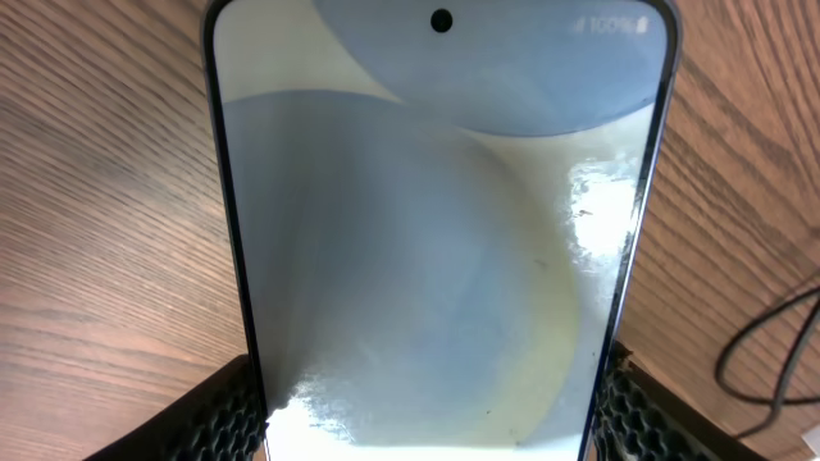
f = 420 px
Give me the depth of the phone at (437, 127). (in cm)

6.9 centimetres

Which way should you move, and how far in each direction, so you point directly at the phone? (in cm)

0.5 centimetres to the right / 5.7 centimetres up

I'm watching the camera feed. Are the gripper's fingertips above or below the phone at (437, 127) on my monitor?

below

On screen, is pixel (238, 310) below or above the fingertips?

above

